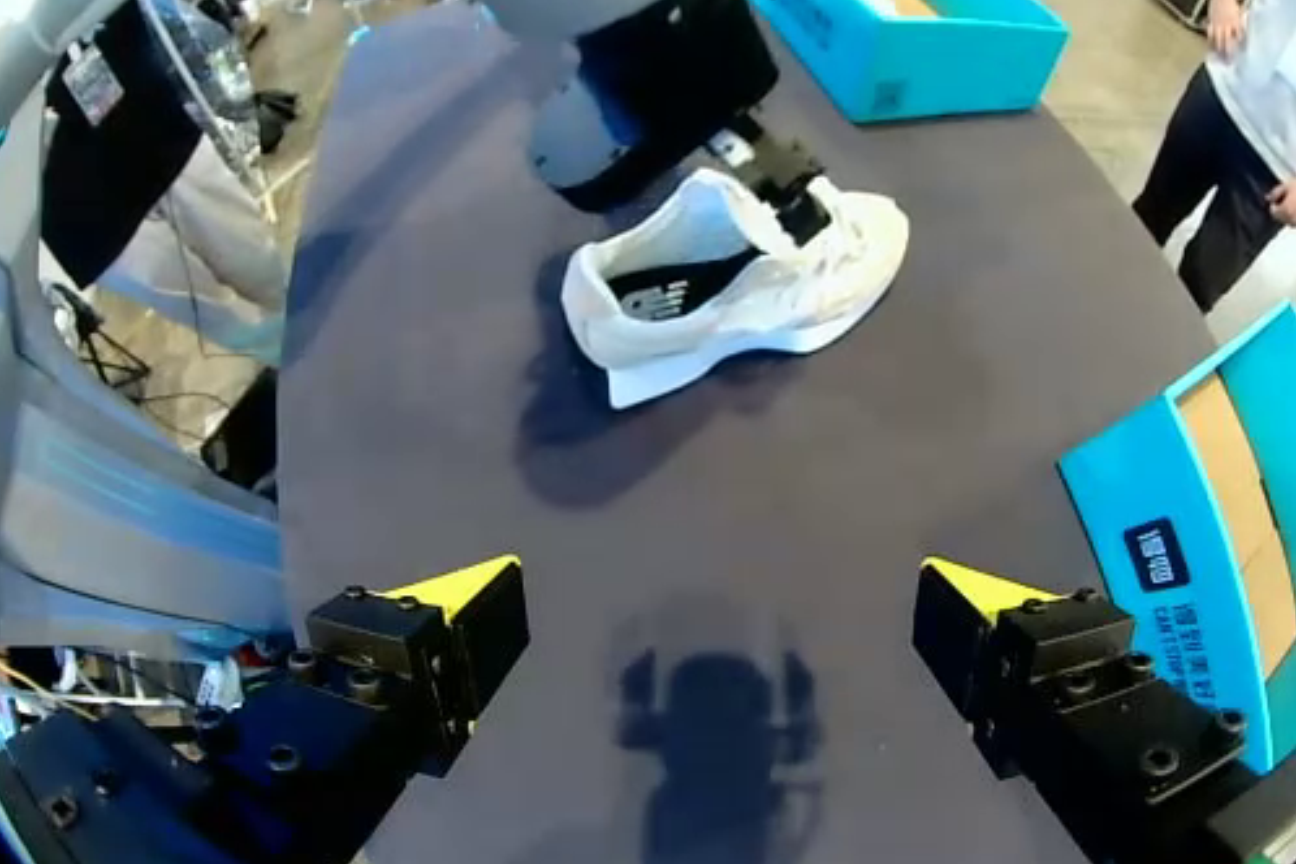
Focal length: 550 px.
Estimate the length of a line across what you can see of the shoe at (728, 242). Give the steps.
True size ≈ 13.4 cm
Opposite edges: (707, 170), (760, 350)
Size in pixels = √((760 − 707)² + (350 − 170)²) = 188 px
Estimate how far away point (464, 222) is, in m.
0.481
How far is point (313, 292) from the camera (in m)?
0.443
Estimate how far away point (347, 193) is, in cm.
50.2
